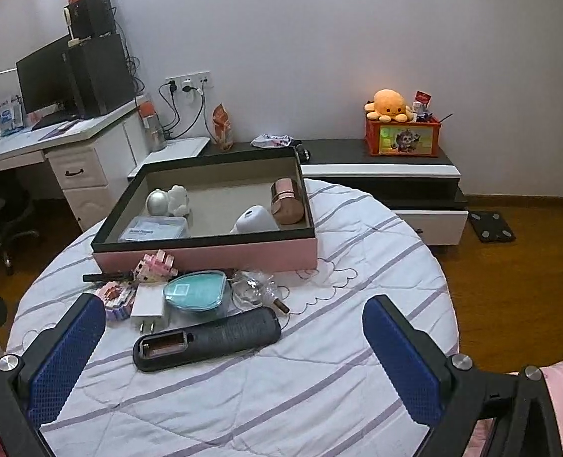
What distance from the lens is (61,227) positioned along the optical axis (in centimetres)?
175.3

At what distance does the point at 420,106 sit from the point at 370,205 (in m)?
1.124

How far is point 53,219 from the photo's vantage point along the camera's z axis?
1830mm

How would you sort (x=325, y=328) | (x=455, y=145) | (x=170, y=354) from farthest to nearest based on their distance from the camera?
(x=455, y=145) > (x=325, y=328) > (x=170, y=354)

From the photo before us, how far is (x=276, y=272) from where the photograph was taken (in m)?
0.369

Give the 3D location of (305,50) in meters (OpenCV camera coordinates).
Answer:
(0.138, -0.810, 1.248)

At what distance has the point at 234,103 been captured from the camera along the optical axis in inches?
56.39

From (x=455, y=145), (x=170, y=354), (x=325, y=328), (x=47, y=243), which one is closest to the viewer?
(x=170, y=354)

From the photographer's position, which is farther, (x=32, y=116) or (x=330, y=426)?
(x=32, y=116)

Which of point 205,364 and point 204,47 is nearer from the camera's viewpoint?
point 205,364

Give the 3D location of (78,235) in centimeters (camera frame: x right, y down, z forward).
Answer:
(-128.6, 6.3, 166.3)

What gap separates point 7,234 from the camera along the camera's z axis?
1443 millimetres

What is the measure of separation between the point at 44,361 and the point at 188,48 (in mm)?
1557

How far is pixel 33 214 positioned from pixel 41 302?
2326 millimetres

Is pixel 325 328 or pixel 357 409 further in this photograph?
pixel 325 328

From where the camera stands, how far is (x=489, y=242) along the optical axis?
4.452ft

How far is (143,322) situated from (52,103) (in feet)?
5.589

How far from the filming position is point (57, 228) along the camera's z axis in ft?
5.726

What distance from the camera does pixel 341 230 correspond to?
0.417 m

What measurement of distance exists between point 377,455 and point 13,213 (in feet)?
7.229

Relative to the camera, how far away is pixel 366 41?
1194 mm

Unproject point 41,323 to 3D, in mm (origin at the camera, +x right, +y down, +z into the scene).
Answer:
(-303, 131, 296)

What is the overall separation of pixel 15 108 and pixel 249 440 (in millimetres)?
2424
